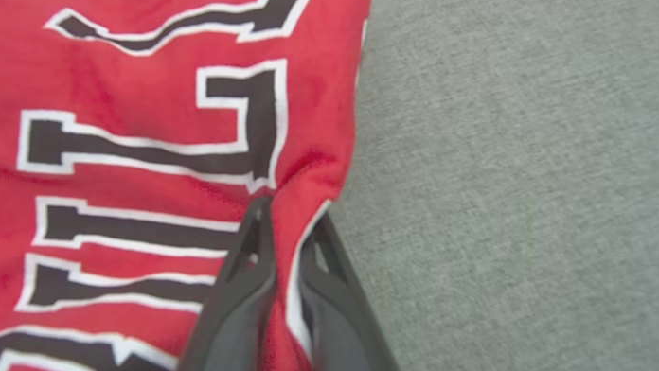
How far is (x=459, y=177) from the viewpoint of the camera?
129 millimetres

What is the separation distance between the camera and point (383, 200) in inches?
4.85

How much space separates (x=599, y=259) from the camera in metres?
0.12

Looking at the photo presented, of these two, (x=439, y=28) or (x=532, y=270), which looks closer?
(x=532, y=270)

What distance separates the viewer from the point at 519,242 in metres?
0.12

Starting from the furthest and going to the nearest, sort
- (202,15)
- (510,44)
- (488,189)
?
(510,44) > (488,189) > (202,15)

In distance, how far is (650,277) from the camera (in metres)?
0.12

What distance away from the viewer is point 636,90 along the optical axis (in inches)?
5.79

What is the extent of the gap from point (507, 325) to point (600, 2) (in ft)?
0.39

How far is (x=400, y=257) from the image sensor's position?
117 millimetres

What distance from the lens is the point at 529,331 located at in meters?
0.11

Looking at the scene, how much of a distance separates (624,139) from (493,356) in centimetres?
7.3

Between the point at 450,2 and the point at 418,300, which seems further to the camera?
the point at 450,2

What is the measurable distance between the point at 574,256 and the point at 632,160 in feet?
0.12

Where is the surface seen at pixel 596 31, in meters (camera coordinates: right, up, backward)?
(0.085, 0.049, -0.158)

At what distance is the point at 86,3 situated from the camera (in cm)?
11.5

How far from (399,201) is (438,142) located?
0.02m

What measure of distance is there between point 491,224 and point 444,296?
0.075 feet

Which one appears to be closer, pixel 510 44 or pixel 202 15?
pixel 202 15

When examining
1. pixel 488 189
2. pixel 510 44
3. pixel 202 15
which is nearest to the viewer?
pixel 202 15

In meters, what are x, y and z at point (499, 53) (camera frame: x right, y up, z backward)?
(0.052, 0.040, -0.149)

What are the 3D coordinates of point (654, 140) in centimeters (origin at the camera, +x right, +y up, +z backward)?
(8.9, 1.2, -13.8)
